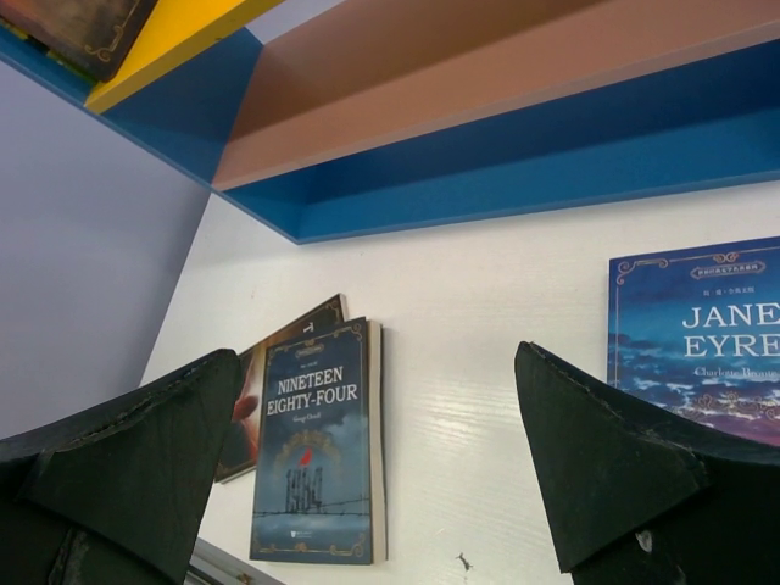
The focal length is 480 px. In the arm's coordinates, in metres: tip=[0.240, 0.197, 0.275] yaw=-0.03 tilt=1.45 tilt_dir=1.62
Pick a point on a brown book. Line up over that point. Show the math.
Brown book: pixel (93, 33)
Spot straight below the gripper: (603, 479)
Error right in the image ≈ -0.224 m
Error up in the image ≈ 0.310 m
Image right, in the arm's axes = (cos(yaw), sin(yaw)) = (cos(-0.03), sin(-0.03)) = (1.000, -0.030)
Image up, in the arm's axes = (-sin(yaw), cos(yaw)) = (0.030, 1.000)
Move = error right × image right + error up × image up = -0.224 × (1.000, -0.030) + 0.310 × (0.030, 1.000) = (-0.215, 0.317) m
New position = tip + move = (0.240, 0.197) + (-0.215, 0.317) = (0.025, 0.514) m
Length of the move = √((-0.215)² + 0.317²) = 0.383 m
Lined up already (within 0.02 m)? 0.383 ≥ 0.02, so no
